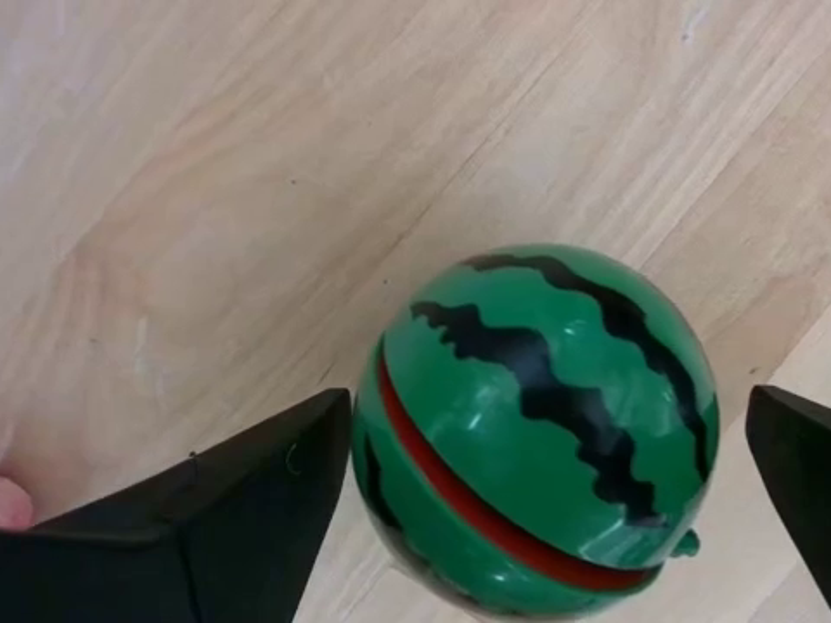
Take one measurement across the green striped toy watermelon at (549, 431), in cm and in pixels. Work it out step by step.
Real span ≈ 5.9 cm
Opposite edges: (354, 431), (717, 431)
Span in the image = 717 - 354 = 363 px
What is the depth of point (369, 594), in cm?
12.8
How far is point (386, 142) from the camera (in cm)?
11.5
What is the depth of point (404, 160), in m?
0.116
